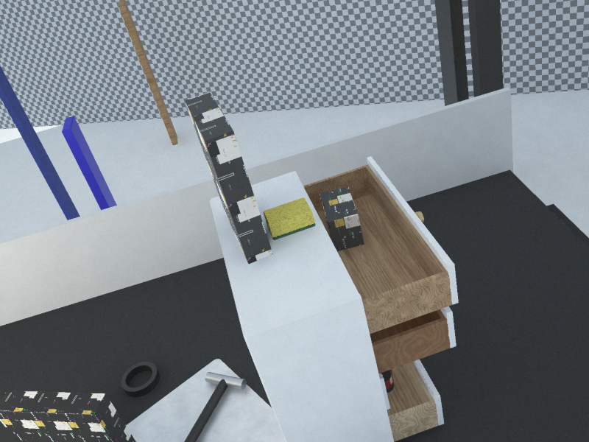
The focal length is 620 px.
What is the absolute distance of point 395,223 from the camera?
1.379m

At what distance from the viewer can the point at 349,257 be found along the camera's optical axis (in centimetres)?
135.6

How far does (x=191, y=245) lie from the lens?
2021mm

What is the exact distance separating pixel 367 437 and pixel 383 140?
3.165 feet

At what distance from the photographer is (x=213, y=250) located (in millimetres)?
2049

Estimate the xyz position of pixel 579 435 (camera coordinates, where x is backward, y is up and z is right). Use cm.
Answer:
(-129.6, -44.7, 59.6)

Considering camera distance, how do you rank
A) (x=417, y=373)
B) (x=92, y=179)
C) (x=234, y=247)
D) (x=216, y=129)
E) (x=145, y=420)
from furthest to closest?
(x=92, y=179) → (x=145, y=420) → (x=417, y=373) → (x=234, y=247) → (x=216, y=129)

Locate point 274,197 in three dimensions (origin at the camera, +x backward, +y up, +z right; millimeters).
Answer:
(-1410, 54, -44)

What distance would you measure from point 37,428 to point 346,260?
2.719 feet

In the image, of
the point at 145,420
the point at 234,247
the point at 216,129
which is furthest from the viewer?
the point at 145,420

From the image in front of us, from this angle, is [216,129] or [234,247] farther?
[234,247]

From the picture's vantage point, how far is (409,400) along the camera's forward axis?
143.9 centimetres

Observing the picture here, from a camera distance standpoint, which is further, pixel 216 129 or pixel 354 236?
pixel 354 236

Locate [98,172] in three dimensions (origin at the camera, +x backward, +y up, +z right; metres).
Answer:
(-2.567, 0.199, -0.812)

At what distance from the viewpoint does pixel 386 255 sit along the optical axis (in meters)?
1.332

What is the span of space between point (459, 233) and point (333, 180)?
23.37 inches

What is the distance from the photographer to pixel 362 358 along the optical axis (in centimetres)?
116.7

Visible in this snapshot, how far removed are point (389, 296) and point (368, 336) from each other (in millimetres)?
84

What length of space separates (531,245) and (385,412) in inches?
30.78

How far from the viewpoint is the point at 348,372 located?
3.867ft

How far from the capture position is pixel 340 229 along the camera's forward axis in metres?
1.348

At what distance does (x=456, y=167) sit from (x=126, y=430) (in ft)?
4.230

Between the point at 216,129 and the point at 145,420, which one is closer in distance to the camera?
the point at 216,129
